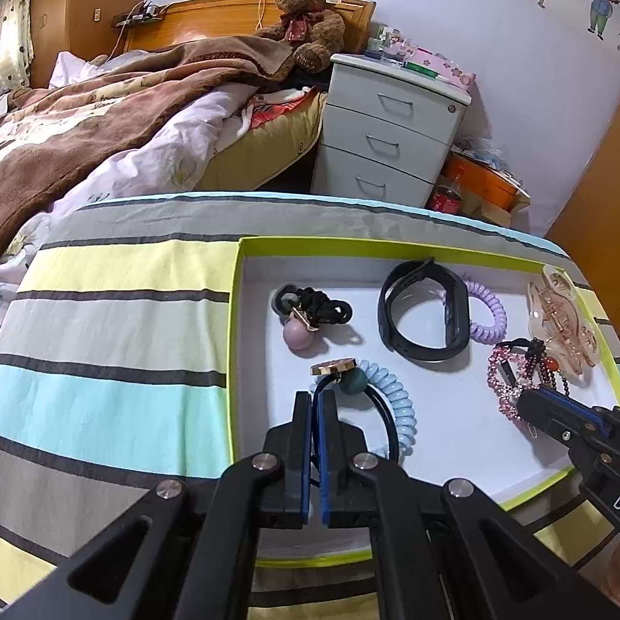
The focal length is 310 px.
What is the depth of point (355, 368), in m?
0.140
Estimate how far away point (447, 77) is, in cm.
73.2
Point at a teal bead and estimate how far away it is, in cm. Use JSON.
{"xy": [355, 381], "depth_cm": 13.8}
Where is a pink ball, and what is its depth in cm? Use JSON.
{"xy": [296, 336], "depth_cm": 15.0}
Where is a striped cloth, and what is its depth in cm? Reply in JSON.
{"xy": [110, 343], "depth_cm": 14.2}
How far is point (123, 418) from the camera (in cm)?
12.1
